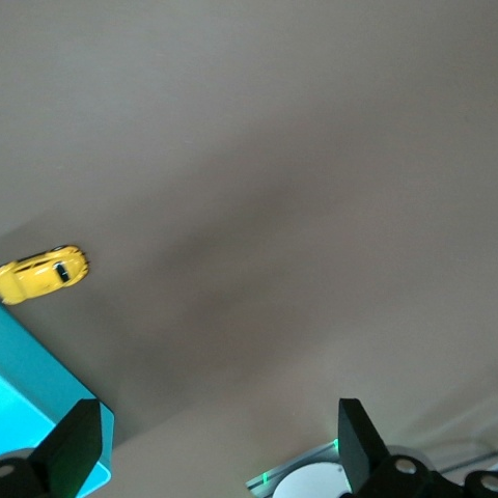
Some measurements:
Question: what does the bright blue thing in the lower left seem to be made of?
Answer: it looks like it's made of plastic.

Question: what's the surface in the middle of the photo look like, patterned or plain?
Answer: plain grey with soft shadows

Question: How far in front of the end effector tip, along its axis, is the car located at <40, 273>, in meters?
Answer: 0.296

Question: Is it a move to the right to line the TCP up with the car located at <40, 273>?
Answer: No

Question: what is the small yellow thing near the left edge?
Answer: it's a toy car.

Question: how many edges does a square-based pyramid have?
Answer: eight edges

